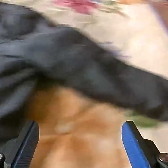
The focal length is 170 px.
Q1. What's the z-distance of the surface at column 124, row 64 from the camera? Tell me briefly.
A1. About 233mm.

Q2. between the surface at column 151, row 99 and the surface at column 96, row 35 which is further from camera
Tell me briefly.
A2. The surface at column 96, row 35 is further.

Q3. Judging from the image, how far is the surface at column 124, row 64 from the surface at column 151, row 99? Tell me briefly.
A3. Around 63mm, point to point.

